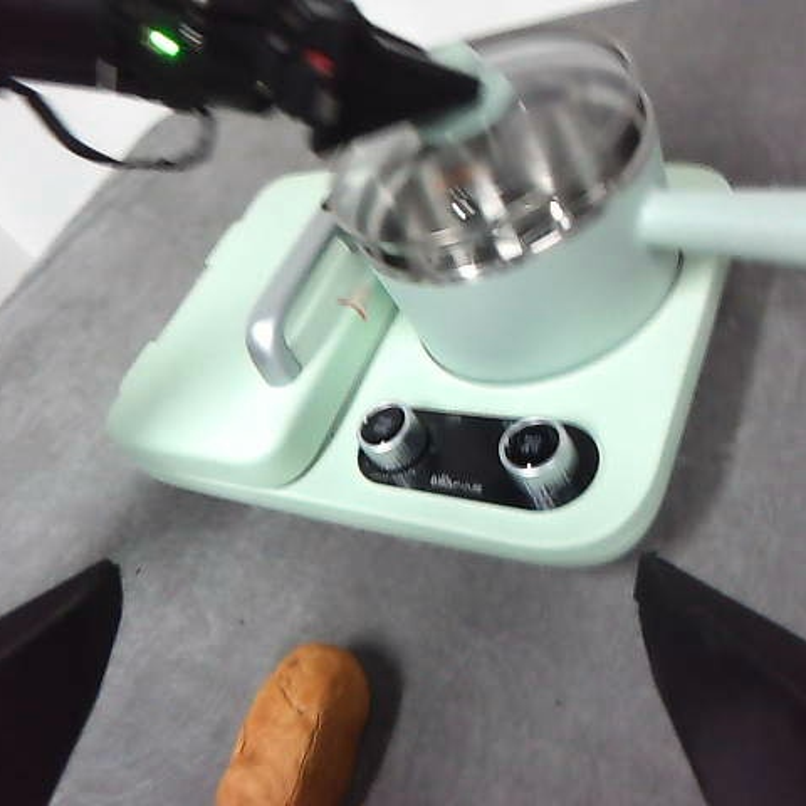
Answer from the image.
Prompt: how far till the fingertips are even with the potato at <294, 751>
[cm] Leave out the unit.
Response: 16.0

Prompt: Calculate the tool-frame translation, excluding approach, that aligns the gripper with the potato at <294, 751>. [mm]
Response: left by 38, down by 201

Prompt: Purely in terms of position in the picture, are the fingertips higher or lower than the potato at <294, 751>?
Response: higher

